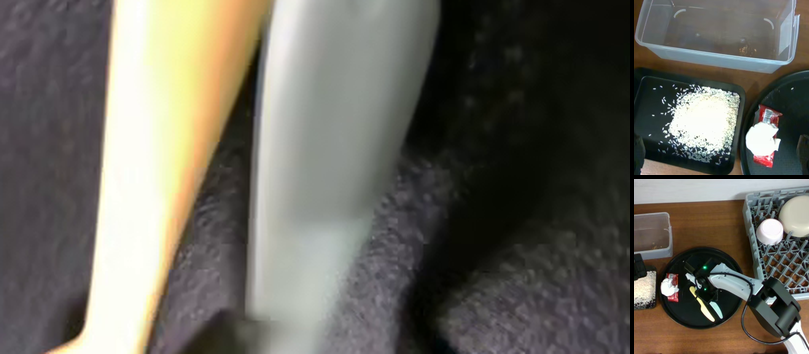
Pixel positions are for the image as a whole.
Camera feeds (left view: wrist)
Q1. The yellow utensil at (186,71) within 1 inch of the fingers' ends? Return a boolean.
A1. false

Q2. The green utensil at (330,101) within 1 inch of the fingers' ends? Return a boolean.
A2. false

